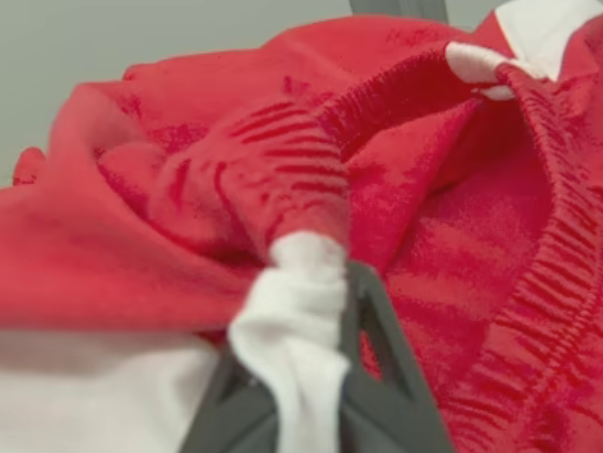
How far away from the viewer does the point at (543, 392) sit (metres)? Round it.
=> About 0.15 m
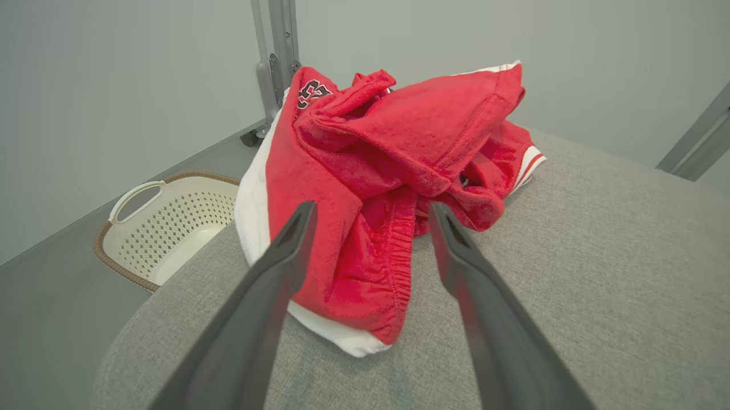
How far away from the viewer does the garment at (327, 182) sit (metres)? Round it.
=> About 0.15 m
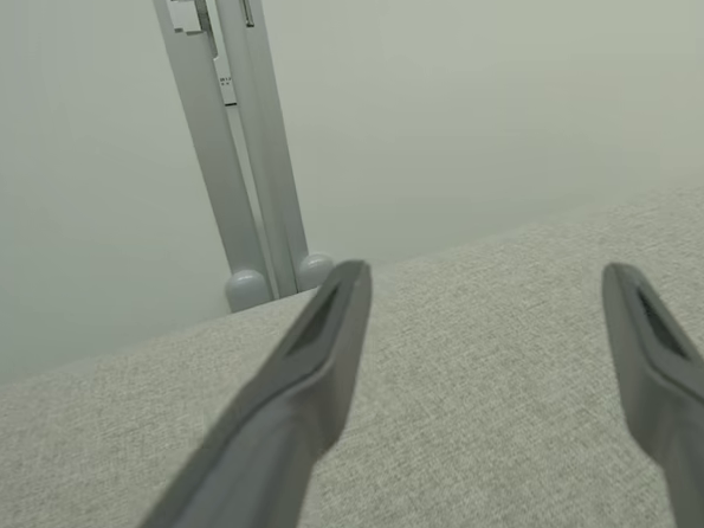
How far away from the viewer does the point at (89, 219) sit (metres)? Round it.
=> About 0.54 m
